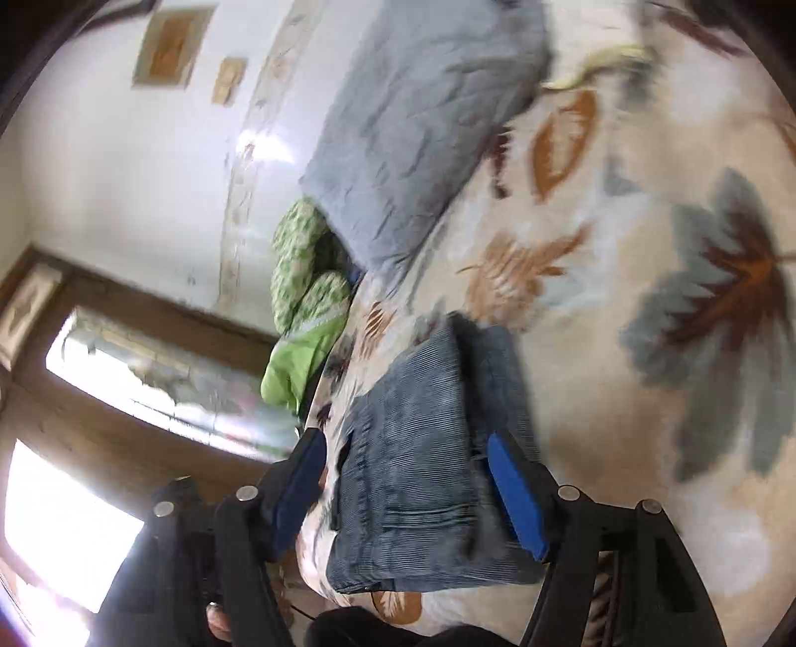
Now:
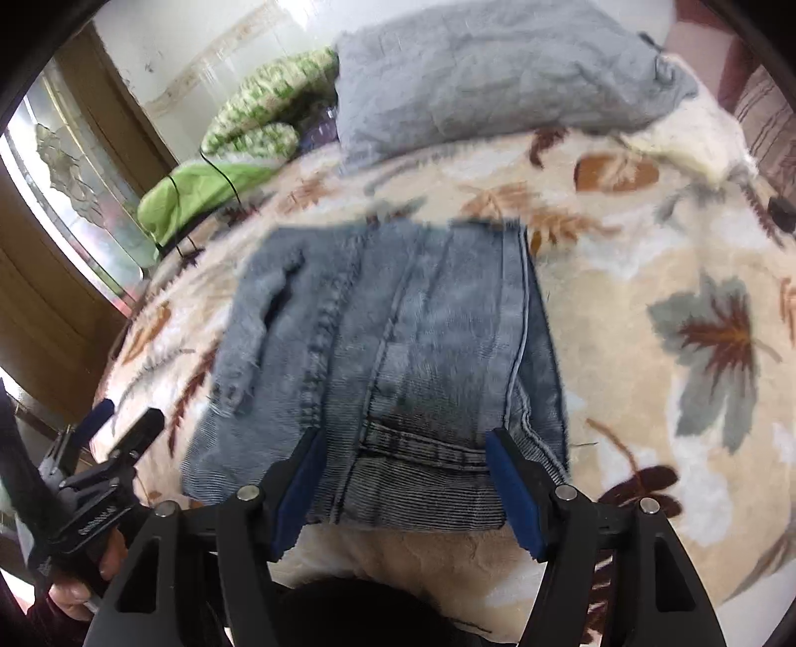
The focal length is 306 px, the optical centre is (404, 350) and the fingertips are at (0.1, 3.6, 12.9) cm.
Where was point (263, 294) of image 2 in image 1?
[338, 453]
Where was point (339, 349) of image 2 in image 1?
[370, 474]
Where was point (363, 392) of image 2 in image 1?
[383, 495]
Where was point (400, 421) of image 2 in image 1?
[400, 506]
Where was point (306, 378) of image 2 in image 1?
[358, 497]
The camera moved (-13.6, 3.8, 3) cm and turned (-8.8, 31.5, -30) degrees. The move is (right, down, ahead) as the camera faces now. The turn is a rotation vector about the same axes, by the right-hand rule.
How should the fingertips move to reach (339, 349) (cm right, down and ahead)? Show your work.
Match in image 1: (370, 474)
Lens distortion: small
With the camera's turn undone = (370, 474) rotated by (8.8, -31.5, 30) degrees = (113, 359)
Shift in x = 113 − 339 = -226 px
Pixels from centre = 113 − 404 = -291 px
Depth = (focal length × move right − pixels from centre × move ahead) ÷ shift = (306 × (-13.6) − (-291) × 3) ÷ (-226) = (-4161.6 − (-873)) ÷ (-226) = -3288.6 ÷ (-226) = 14.6 cm
Right of the camera = (x − centre x) × depth ÷ focal length = (339 − 404) × 14.6 ÷ 306 = -3.1 cm
Down from the camera = (y − centre y) × depth ÷ focal length = (349 − 350) × 14.6 ÷ 306 = 0.0 cm
From the fingertips = (right, down, depth) − fingertips = (-3.1, 0.0, 14.6) − (0.1, 3.6, 12.9) = (-3.2, -3.6, 1.7) cm
Would closing now pinch that exact spot? no
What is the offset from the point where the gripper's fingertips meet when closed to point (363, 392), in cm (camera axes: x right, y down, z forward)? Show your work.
Match in image 1: (383, 495)
Lens distortion: small
With the camera's turn undone = (383, 495) rotated by (8.8, -31.5, 30) degrees = (120, 388)
Shift in x = 120 − 363 = -243 px
Pixels from centre = 120 − 404 = -284 px
Depth = (focal length × move right − pixels from centre × move ahead) ÷ shift = (306 × (-13.6) − (-284) × 3) ÷ (-243) = (-4161.6 − (-852)) ÷ (-243) = -3309.6 ÷ (-243) = 13.6 cm
Right of the camera = (x − centre x) × depth ÷ focal length = (363 − 404) × 13.6 ÷ 306 = -1.8 cm
Down from the camera = (y − centre y) × depth ÷ focal length = (392 − 350) × 13.6 ÷ 306 = 1.9 cm
From the fingertips = (right, down, depth) − fingertips = (-1.8, 1.9, 13.6) − (0.1, 3.6, 12.9) = (-1.9, -1.7, 0.7) cm
Would closing now pinch that exact spot? maybe
